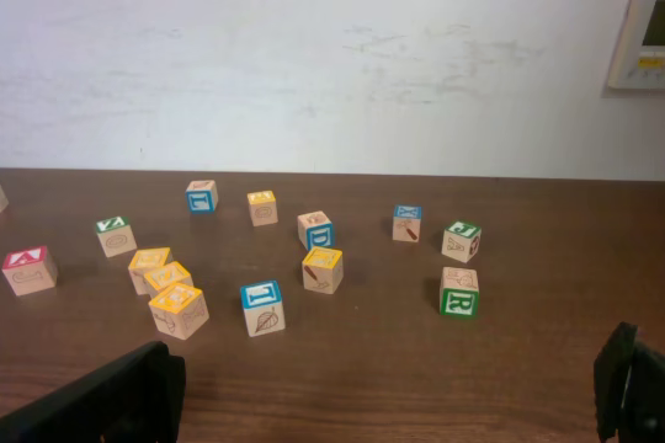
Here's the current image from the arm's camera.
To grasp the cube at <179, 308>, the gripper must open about 4.5 cm.
